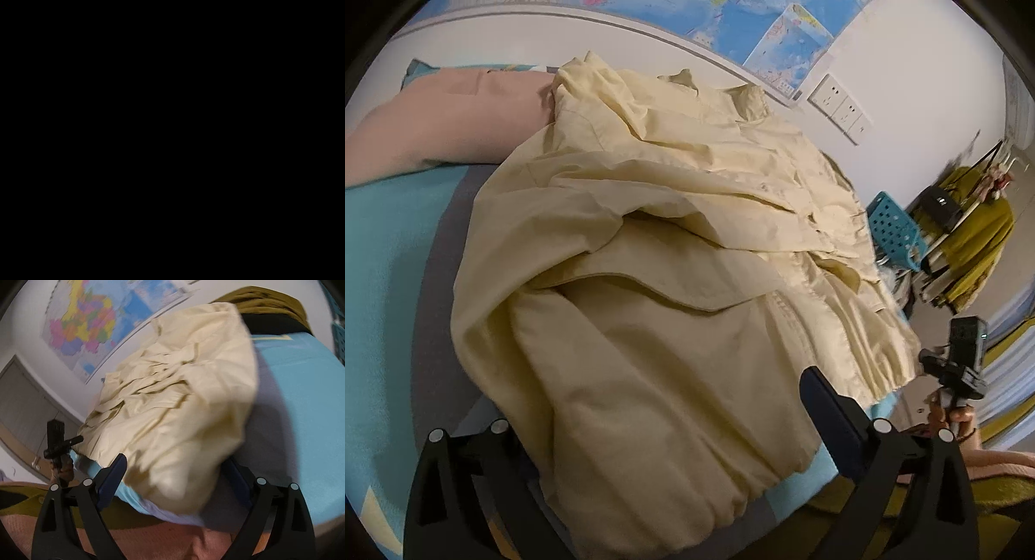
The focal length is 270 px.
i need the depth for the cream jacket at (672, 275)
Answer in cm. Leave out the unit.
13.3
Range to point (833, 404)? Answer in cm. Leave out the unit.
8.2
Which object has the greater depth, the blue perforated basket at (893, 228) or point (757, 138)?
blue perforated basket at (893, 228)
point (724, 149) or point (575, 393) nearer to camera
point (575, 393)
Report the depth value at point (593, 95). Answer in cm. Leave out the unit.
16.9
